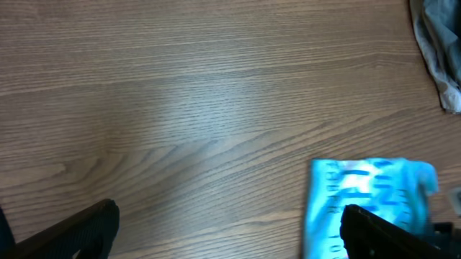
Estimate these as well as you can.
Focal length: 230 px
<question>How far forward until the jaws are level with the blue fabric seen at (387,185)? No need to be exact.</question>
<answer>23 cm</answer>
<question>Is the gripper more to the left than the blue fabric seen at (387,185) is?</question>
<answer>yes</answer>
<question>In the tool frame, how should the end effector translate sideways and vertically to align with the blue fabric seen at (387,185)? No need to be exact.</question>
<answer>right: 26 cm / down: 18 cm</answer>
